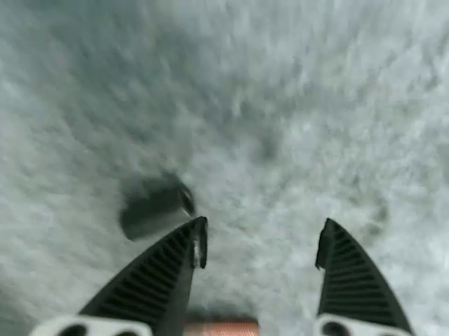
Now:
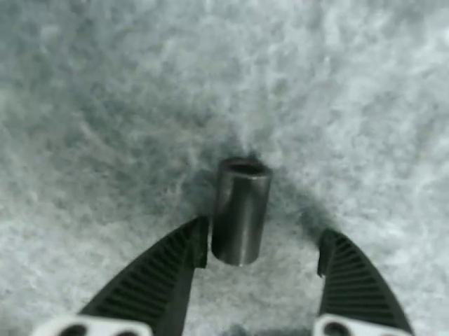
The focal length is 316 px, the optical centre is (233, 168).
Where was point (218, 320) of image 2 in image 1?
hidden
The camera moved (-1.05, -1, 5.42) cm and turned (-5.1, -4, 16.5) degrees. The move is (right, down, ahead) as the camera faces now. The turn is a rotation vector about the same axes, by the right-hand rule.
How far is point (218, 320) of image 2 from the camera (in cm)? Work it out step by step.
Same point in image 1: hidden, so can't triangulate
Estimated depth ≈ 15.5 cm
